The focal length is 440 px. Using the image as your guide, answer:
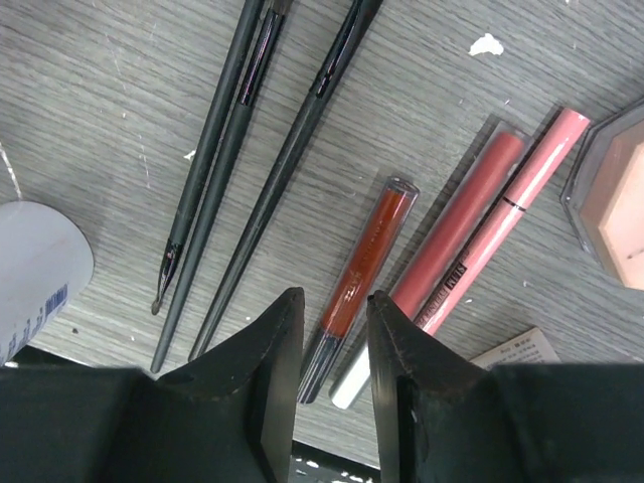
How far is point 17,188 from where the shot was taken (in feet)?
0.551

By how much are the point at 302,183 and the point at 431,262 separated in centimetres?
5.6

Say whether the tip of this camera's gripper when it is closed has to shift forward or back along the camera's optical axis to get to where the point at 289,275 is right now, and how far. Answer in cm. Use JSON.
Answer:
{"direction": "forward", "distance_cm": 2.8}

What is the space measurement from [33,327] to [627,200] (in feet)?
0.636

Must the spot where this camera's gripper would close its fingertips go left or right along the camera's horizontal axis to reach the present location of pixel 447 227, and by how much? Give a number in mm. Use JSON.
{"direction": "right", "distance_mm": 42}

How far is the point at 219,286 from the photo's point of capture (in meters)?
0.178

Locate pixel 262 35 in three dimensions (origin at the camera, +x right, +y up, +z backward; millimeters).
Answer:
(-19, 65, -139)

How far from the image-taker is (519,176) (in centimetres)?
15.1

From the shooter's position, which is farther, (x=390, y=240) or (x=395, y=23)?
(x=390, y=240)

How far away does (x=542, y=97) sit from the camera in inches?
5.70

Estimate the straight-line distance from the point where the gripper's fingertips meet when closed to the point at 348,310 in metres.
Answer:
0.025

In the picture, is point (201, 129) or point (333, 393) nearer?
point (201, 129)

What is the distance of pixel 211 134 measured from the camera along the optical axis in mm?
152

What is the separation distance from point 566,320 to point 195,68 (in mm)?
175

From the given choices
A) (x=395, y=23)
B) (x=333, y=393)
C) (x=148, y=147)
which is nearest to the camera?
(x=395, y=23)

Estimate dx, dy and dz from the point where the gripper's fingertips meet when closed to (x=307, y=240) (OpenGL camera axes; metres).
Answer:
(-0.009, 0.020, -0.022)

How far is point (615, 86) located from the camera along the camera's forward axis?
14.2 centimetres

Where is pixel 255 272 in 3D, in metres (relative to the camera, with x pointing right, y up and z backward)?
(-0.027, -0.012, -0.178)

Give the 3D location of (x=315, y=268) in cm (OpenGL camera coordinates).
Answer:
(-0.2, -1.1, -17.5)

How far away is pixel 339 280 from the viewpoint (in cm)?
17.3

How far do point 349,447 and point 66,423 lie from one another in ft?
0.680

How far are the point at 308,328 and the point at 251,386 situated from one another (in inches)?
4.72

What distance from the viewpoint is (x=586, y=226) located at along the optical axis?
0.469ft

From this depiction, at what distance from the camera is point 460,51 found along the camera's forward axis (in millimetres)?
140

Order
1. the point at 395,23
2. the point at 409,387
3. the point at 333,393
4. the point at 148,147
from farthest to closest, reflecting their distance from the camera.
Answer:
the point at 333,393, the point at 148,147, the point at 395,23, the point at 409,387

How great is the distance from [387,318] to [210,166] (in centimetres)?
8.8

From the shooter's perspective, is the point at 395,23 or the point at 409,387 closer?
the point at 409,387
